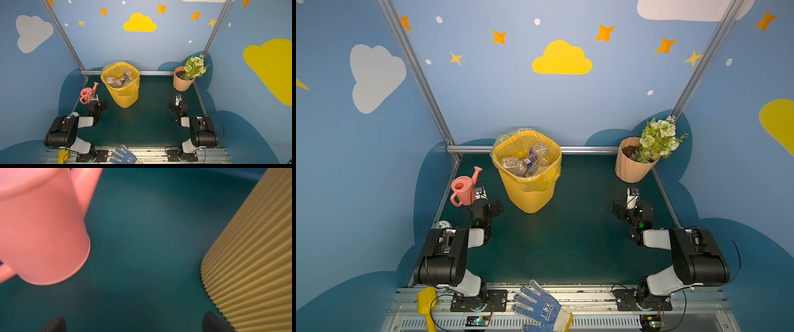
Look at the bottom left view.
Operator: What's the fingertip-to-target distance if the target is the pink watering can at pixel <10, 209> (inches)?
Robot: Roughly 4.0 in.
